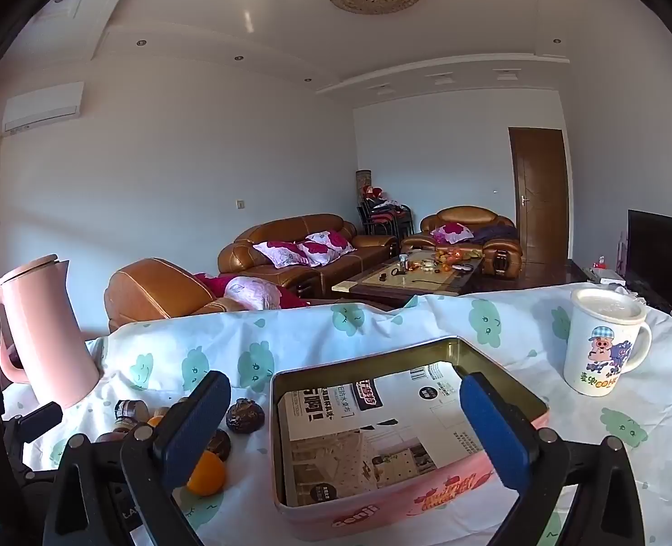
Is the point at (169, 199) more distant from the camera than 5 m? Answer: No.
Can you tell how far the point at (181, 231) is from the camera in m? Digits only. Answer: 2.3
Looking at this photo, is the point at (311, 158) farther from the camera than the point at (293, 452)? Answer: Yes.
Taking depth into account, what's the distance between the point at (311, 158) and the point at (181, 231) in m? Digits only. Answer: 2.2
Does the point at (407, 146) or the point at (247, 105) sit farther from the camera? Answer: point at (407, 146)
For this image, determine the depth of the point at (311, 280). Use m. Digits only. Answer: 2.3
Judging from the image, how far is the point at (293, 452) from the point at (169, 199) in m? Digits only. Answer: 2.6
